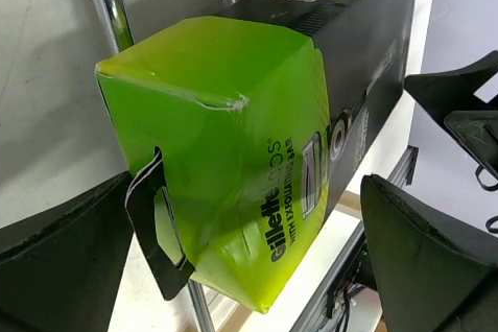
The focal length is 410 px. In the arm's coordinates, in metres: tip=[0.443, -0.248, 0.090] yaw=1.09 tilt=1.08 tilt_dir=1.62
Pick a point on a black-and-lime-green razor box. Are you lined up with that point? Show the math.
Black-and-lime-green razor box: pixel (249, 110)
Where the gripper would land if it went straight down: (252, 180)
Gap right in the image ≈ -0.024 m
Gap up in the image ≈ 0.038 m
Image right, in the arm's axes = (cos(yaw), sin(yaw)) = (cos(1.09), sin(1.09)) = (0.462, 0.887)
Image up, in the arm's axes = (-sin(yaw), cos(yaw)) = (-0.887, 0.462)
Move = gap right × image right + gap up × image up = -0.024 × (0.462, 0.887) + 0.038 × (-0.887, 0.462) = (-0.045, -0.004) m
New position = tip + move = (0.443, -0.248) + (-0.045, -0.004) = (0.398, -0.252) m
Length of the move = √((-0.045)² + (-0.004)²) = 0.045 m
Lined up (within 0.02 m)? 0.045 ≥ 0.02, so no
